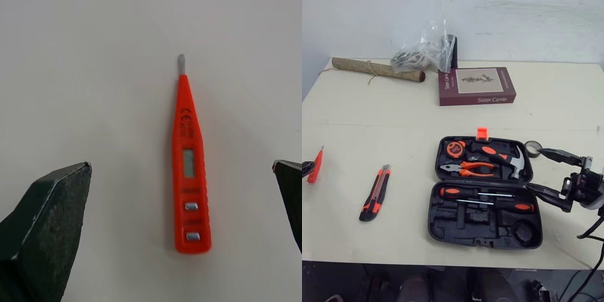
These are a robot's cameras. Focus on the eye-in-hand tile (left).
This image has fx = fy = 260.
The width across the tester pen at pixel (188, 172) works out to 16 mm.
